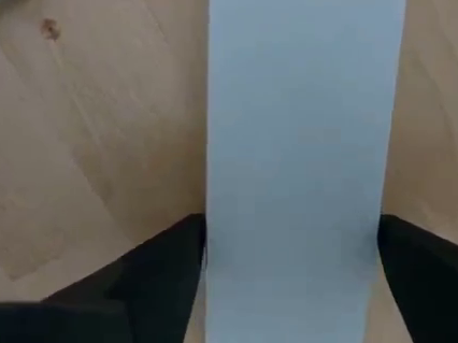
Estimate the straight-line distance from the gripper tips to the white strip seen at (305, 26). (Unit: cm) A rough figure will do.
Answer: 6
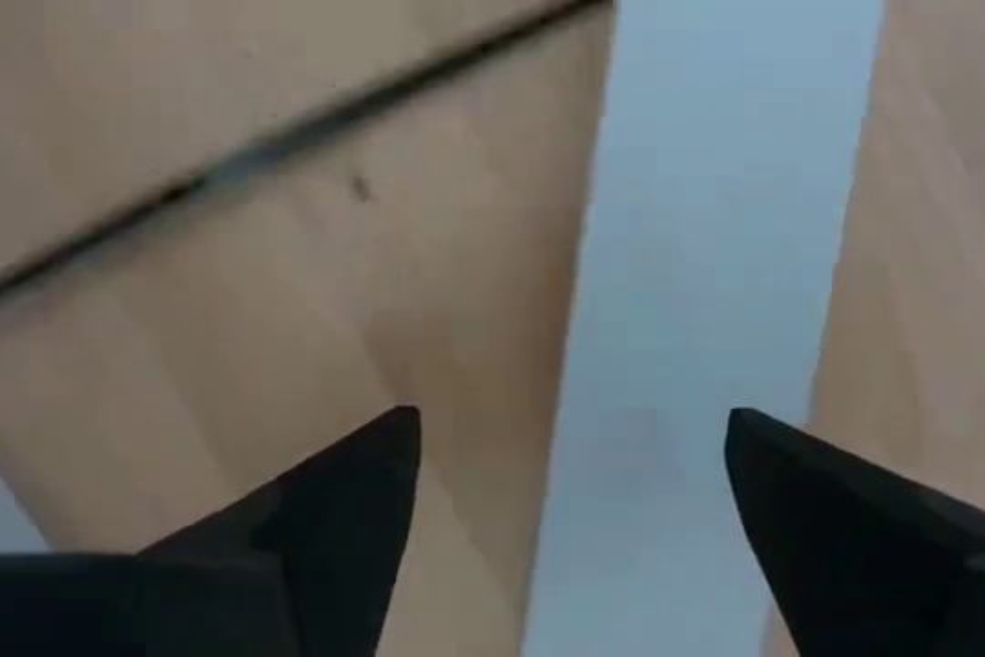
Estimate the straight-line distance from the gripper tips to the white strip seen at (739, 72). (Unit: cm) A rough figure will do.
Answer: 8
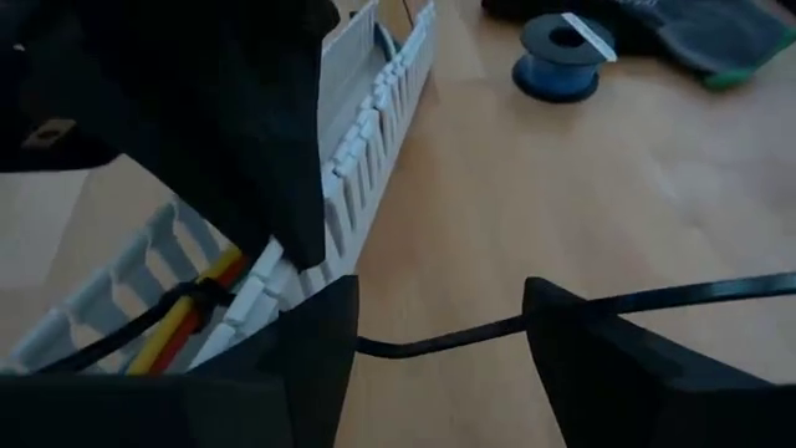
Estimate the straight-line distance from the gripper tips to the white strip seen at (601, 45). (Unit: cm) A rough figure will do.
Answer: 30
